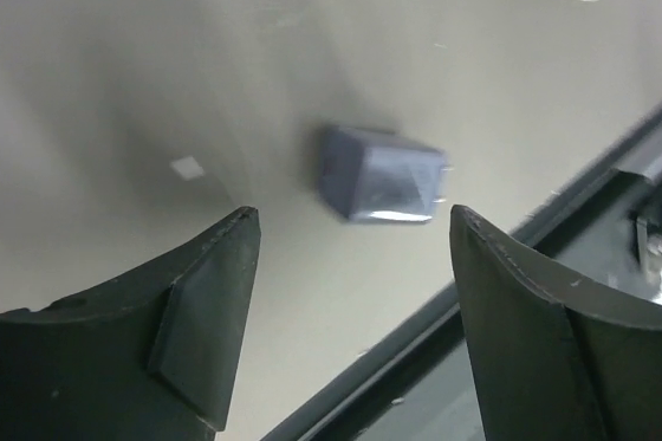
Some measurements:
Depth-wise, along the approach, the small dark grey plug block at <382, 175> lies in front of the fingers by 1.1 centimetres.
